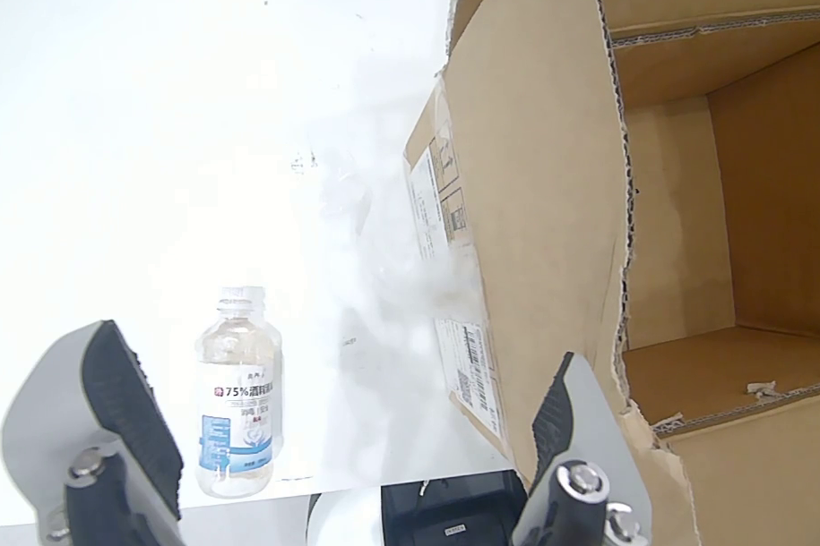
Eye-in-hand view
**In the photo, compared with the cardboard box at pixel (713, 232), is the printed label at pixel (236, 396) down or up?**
Down.

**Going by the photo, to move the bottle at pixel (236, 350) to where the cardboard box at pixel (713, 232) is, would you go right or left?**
Right.

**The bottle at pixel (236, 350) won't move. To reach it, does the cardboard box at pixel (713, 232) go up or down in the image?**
Down.

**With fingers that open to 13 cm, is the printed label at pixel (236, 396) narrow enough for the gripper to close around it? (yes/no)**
Yes.

